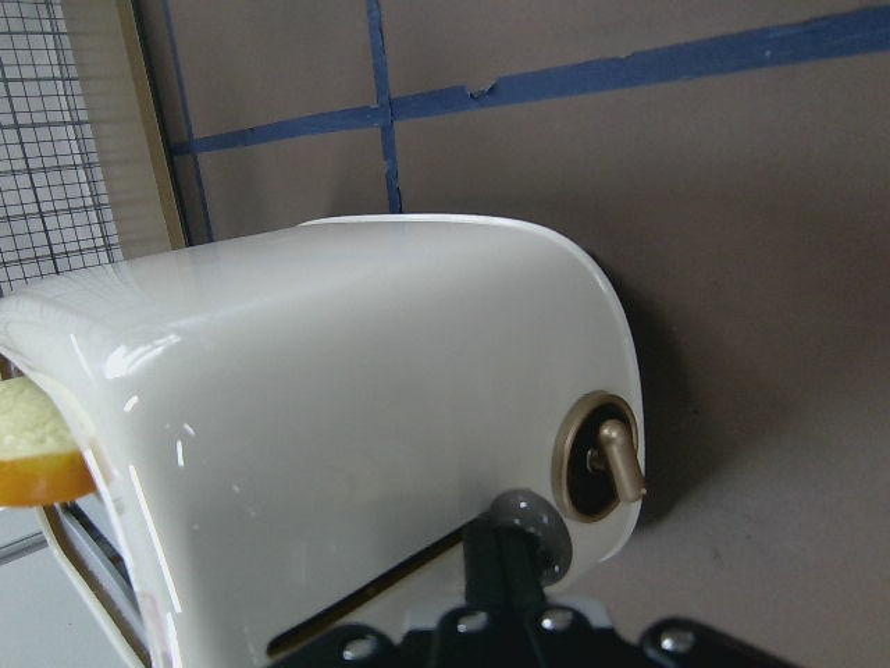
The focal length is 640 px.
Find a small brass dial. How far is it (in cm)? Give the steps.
Position in the image: (612, 459)
Edge pixels: (587, 394), (603, 517)
Size in the image = √((603 - 587)² + (517 - 394)²) = 124 px
True size ≈ 3.9 cm
Distance = focal length × true size / size in the image = 640 × 3.9 / 124 = 20.1 cm
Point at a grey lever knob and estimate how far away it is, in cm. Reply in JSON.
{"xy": [538, 526], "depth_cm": 16.2}
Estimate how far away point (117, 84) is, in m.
0.508
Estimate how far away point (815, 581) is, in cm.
19.8
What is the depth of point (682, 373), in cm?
21.4
